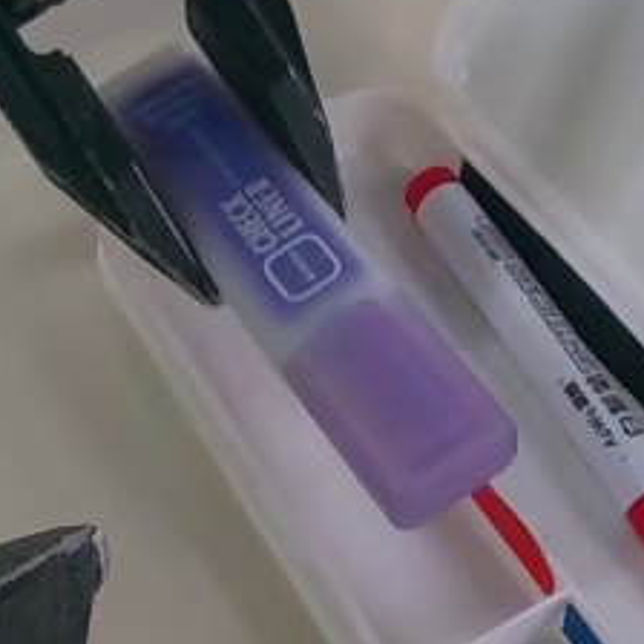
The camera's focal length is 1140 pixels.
How wide should I open the fingers to get around the purple marker? 2.4cm
What's the depth to the purple marker? 19.0cm
